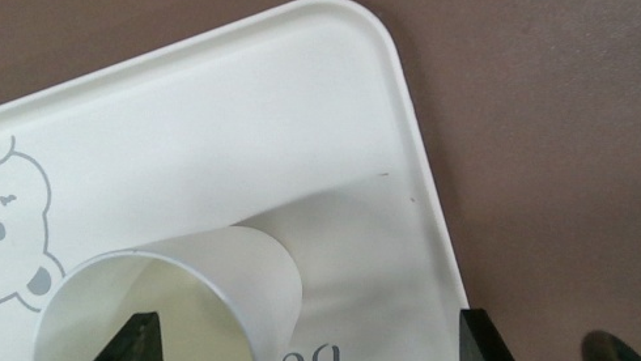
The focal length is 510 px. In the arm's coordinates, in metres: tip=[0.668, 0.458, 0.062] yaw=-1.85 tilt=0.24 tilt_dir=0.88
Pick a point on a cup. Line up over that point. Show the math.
Cup: pixel (223, 288)
Spot straight below the gripper: (348, 266)
Gap right in the image ≈ -0.021 m
Gap up in the image ≈ 0.015 m (measured parallel to the ground, though from here the point appears below the landing spot)
Image right, in the arm's axes = (cos(yaw), sin(yaw)) = (cos(-1.85), sin(-1.85)) = (-0.276, -0.961)
Image up, in the arm's axes = (-sin(yaw), cos(yaw)) = (0.961, -0.276)
Move = gap right × image right + gap up × image up = -0.021 × (-0.276, -0.961) + 0.015 × (0.961, -0.276) = (0.020, 0.016) m
Goal = tip + move = (0.668, 0.458) + (0.020, 0.016) = (0.688, 0.474) m
Length of the move = √(0.020² + 0.016²) = 0.026 m
Lined up to begin with (within 0.02 m)? 0.026 ≥ 0.02, so no
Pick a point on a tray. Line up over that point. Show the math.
Tray: pixel (271, 122)
Spot straight below the gripper: (348, 266)
Gap right in the image ≈ -0.034 m
Gap up in the image ≈ 0.064 m
Image right, in the arm's axes = (cos(yaw), sin(yaw)) = (cos(-1.85), sin(-1.85)) = (-0.276, -0.961)
Image up, in the arm's axes = (-sin(yaw), cos(yaw)) = (0.961, -0.276)
Move = gap right × image right + gap up × image up = -0.034 × (-0.276, -0.961) + 0.064 × (0.961, -0.276) = (0.071, 0.015) m
Goal = tip + move = (0.668, 0.458) + (0.071, 0.015) = (0.739, 0.473) m
Length of the move = √(0.071² + 0.015²) = 0.073 m
Lined up to begin with (within 0.02 m)? 0.073 ≥ 0.02, so no
